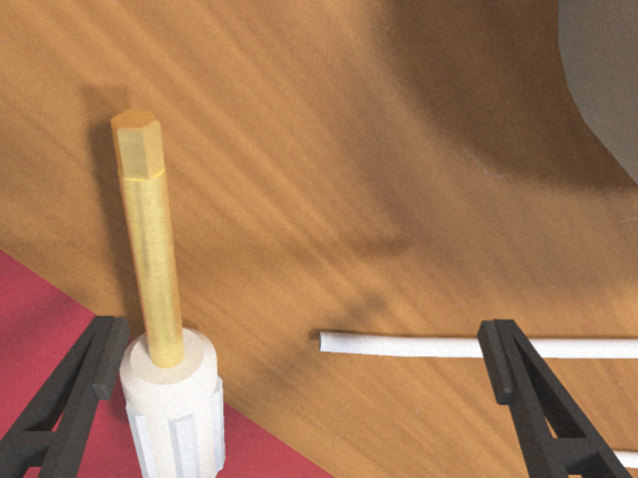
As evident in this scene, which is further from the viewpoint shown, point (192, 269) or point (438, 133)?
point (192, 269)

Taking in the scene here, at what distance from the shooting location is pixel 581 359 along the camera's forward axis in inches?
6.29

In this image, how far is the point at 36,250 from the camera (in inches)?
4.99

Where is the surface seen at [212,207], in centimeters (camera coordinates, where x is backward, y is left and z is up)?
(-12.0, 2.4, 0.7)

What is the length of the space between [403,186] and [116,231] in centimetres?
6.7

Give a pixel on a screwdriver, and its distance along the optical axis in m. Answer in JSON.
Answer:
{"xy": [171, 367], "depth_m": 0.130}

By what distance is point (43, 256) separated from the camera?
128mm

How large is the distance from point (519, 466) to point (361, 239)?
0.127m

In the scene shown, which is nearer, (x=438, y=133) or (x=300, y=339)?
(x=438, y=133)

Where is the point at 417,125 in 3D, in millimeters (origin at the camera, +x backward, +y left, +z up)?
(-109, -20, 23)

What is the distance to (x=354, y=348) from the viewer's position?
5.74 inches

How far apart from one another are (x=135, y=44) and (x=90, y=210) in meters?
0.042

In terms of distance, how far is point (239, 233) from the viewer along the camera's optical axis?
0.125 metres

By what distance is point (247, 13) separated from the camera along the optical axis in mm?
93

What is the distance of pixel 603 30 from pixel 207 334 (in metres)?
0.114

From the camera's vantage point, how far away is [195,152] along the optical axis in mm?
111

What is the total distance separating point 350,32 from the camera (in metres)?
0.096
